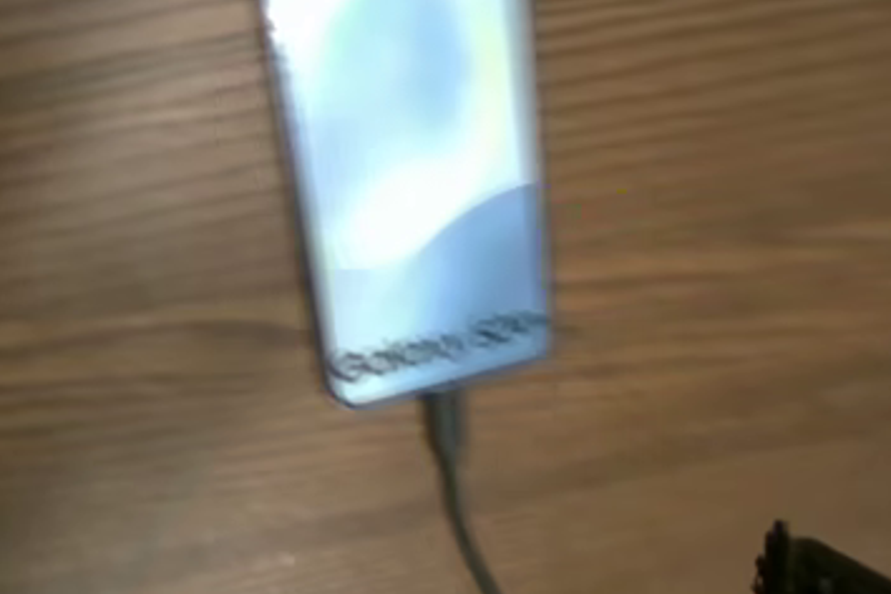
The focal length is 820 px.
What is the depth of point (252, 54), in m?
0.22
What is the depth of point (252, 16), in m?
0.22
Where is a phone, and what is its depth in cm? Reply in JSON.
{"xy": [393, 3], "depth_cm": 22.5}
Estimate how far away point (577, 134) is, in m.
0.26
